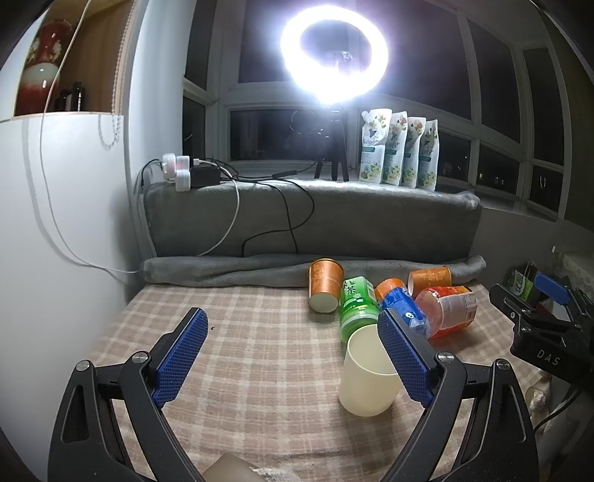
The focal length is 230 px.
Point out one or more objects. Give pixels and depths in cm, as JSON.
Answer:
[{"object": "blue bottle", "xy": [401, 303], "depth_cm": 31.9}, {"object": "orange-red bottle", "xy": [447, 309], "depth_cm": 27.9}, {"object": "grey rolled blanket", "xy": [229, 270], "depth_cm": 46.1}, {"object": "green bottle", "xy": [358, 303], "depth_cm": 32.2}, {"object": "cream paper cup", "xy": [365, 378], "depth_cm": 17.9}, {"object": "orange cup", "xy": [324, 286], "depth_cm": 38.3}]

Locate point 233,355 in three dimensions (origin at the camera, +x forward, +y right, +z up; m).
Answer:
(0.299, -0.086, -0.158)

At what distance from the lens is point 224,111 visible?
1.013 meters

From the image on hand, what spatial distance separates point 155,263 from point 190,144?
0.767 metres

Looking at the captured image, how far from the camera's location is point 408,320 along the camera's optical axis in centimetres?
28.3

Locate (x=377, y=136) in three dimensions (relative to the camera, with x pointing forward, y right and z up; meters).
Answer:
(0.565, 0.239, 0.312)

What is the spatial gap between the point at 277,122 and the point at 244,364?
1164mm

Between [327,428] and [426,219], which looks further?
[426,219]

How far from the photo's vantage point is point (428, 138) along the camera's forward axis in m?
0.560

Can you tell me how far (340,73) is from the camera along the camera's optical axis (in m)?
0.431

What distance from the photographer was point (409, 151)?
0.578m

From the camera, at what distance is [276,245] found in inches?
19.12

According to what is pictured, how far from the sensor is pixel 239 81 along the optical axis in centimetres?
95.4

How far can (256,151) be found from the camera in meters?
1.167

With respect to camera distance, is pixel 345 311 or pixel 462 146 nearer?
pixel 345 311

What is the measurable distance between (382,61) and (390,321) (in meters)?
0.612

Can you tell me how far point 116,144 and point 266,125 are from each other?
0.899m
